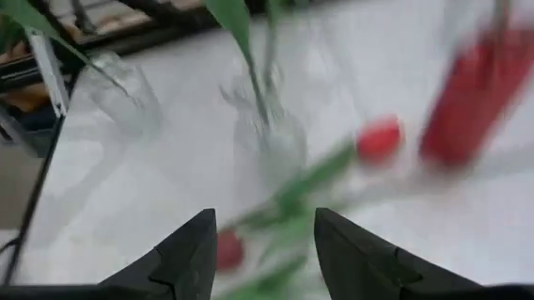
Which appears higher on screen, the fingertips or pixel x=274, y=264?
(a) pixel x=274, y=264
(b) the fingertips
(b)
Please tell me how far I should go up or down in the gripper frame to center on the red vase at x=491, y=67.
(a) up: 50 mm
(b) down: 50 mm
(a)
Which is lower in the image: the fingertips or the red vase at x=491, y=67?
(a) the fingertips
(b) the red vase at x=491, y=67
(a)
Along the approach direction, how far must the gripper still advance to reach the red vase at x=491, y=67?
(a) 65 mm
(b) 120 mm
(b)
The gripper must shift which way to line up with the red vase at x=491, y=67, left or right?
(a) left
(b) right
(b)
